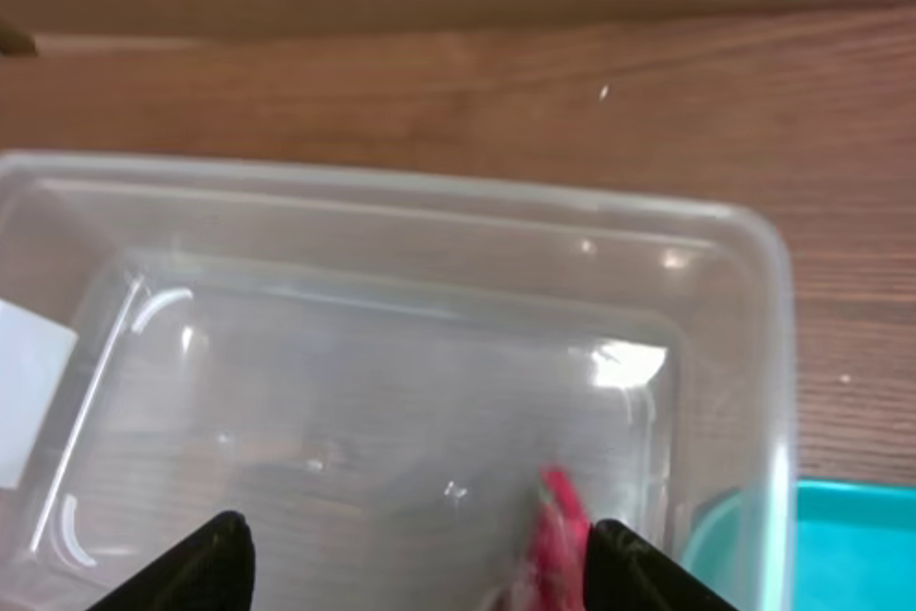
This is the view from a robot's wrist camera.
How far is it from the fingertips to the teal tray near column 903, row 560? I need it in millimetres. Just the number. 227
